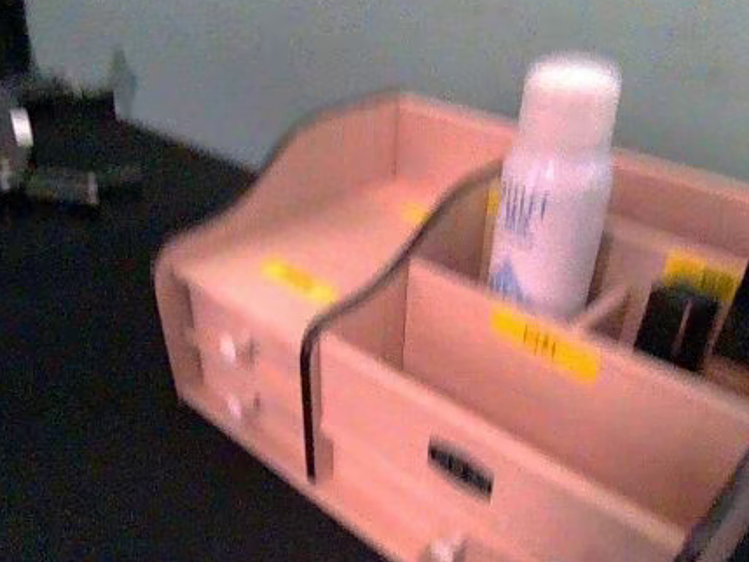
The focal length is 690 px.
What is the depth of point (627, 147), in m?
0.432
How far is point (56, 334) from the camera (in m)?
0.457
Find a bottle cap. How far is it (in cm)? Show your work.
Pixel: (571, 89)
Endpoints: (524, 94), (616, 109)
Size in the image = √((616 − 524)² + (109 − 94)²) = 93 px
Actual size ≈ 3.4 cm
Distance = focal length × actual size ÷ size in the image = 690 × 3.4 ÷ 93 = 25.2 cm
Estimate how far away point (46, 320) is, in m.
0.468
